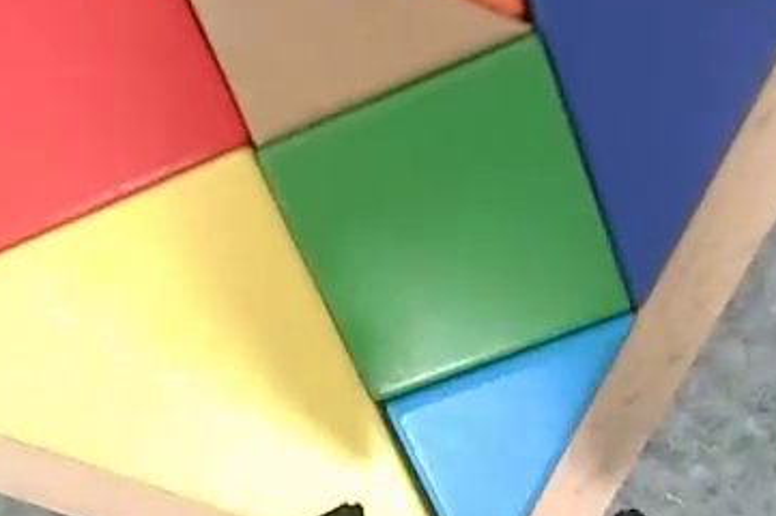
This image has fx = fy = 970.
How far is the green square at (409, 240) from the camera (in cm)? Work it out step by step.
Real size ≈ 3.7 cm
Edge pixels: (315, 278), (584, 170)
Size in pixels = √((584 - 315)² + (278 - 170)²) = 290 px
Depth = focal length × real size / size in pixels = 970 × 3.7 / 290 = 12.4 cm
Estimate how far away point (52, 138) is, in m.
0.118
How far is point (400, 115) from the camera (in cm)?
11.6
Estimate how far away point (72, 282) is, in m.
0.126
